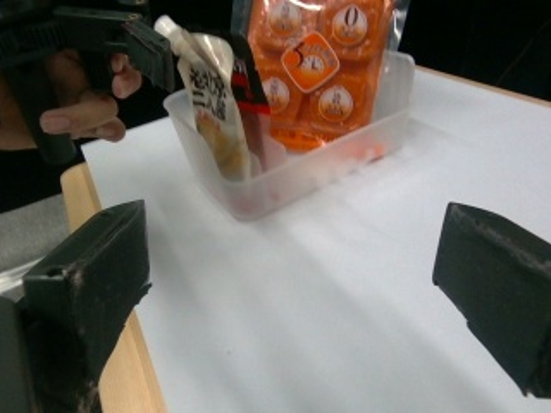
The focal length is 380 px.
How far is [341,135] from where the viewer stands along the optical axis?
414 mm

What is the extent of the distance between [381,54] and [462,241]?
1.195 feet

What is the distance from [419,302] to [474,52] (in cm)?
147.3

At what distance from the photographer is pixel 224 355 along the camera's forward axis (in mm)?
250

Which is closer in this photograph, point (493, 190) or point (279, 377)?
point (279, 377)

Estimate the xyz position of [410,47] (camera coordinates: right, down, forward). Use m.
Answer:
(0.554, -0.656, 1.567)

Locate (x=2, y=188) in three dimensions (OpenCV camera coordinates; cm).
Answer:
(-100.5, -6.6, 131.4)

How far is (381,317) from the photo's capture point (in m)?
0.26

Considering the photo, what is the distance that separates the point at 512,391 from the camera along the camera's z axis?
0.21 meters

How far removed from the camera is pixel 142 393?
0.25 meters

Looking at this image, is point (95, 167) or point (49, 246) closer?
point (95, 167)

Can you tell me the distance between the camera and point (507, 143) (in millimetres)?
404

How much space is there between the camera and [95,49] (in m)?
0.20

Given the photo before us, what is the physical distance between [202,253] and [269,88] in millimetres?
196

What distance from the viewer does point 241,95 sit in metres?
0.32

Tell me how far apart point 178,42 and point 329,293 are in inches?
8.99

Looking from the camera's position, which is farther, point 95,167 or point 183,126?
point 95,167

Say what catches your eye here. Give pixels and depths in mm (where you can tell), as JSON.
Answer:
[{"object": "pouch", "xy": [209, 104], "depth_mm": 317}, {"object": "orange bag", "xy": [321, 59], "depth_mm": 395}, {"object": "clear plastic tub", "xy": [303, 169]}]
